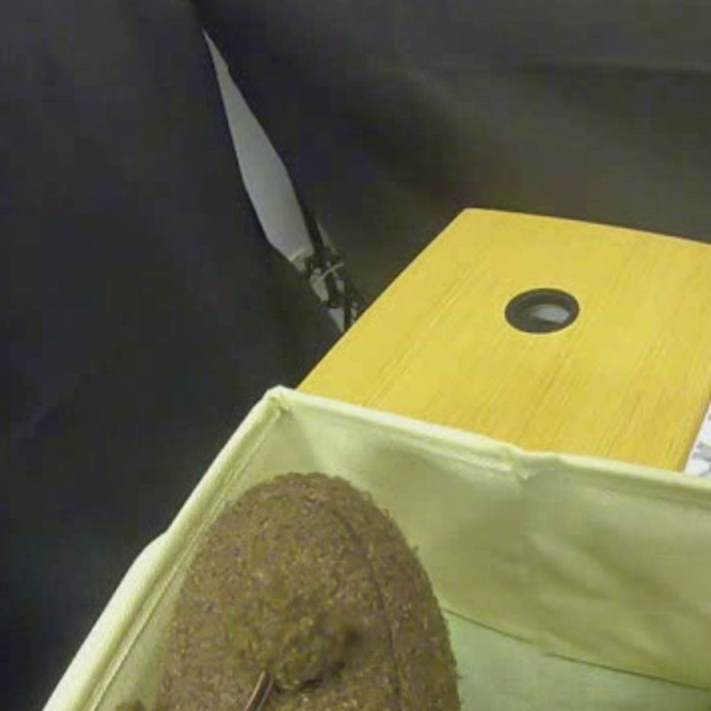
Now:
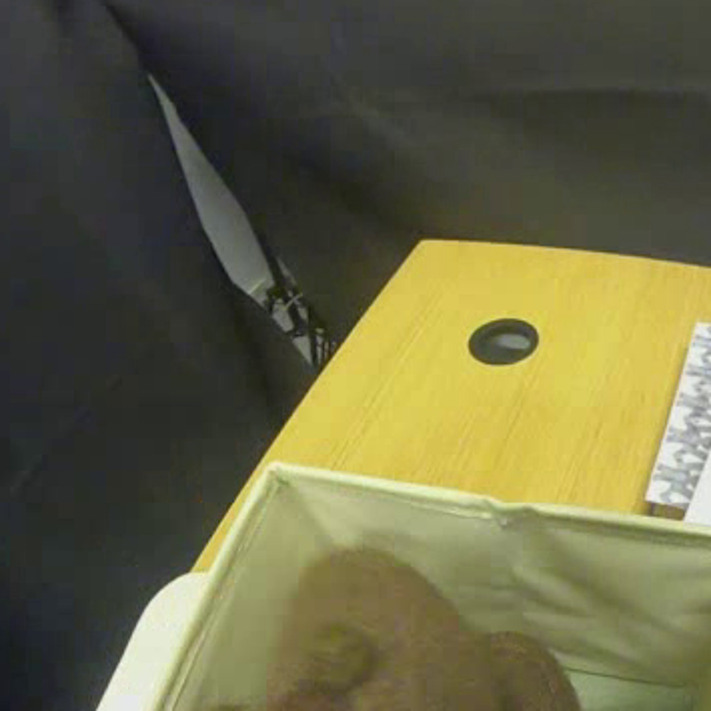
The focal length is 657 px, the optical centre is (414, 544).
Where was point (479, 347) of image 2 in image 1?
[516, 315]
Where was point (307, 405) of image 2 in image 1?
[329, 361]
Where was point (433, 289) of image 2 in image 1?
[473, 256]
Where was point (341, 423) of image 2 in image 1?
[363, 380]
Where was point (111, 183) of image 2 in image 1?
[155, 133]
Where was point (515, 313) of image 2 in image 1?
[557, 284]
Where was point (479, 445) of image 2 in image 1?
[507, 413]
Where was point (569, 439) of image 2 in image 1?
[604, 414]
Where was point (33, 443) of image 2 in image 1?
[47, 389]
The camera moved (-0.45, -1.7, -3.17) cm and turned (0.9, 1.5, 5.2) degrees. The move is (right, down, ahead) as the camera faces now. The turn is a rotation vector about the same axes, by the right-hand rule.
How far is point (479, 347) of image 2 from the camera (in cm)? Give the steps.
Same point in image 1: (516, 315)
Lens distortion: too large to triangulate
Depth ≈ 52.3 cm
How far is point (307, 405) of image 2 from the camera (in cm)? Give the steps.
Same point in image 1: (329, 361)
Lens distortion: too large to triangulate
Depth ≈ 55.6 cm
